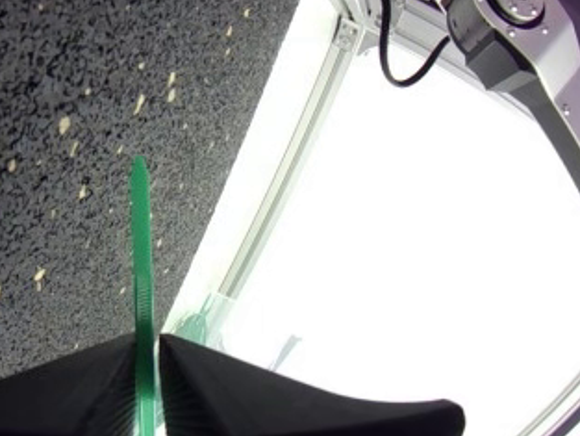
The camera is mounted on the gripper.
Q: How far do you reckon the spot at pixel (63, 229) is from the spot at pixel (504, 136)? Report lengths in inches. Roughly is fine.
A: 26
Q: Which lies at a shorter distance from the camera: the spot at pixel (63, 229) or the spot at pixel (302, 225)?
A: spot at pixel (63, 229)
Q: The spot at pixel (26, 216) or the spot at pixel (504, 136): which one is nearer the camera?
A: spot at pixel (26, 216)
